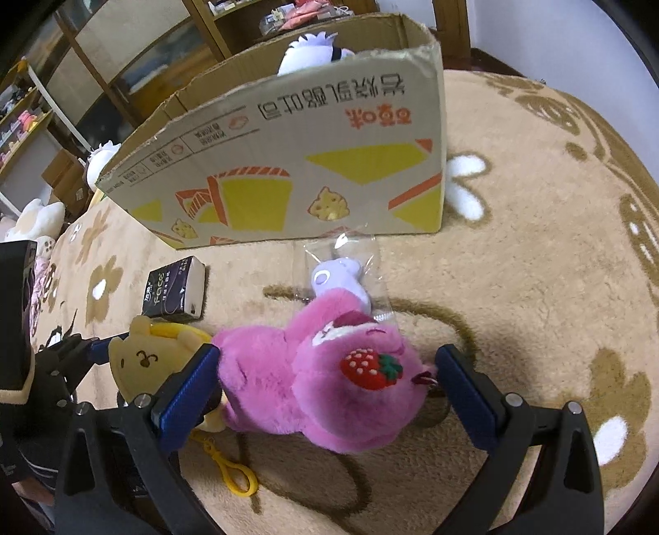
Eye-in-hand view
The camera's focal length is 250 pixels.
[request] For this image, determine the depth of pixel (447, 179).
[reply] 15.8 cm
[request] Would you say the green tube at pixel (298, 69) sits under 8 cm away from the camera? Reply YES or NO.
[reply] I can't answer that: there isn't a green tube in the photo.
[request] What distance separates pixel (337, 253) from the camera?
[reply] 16.0 cm
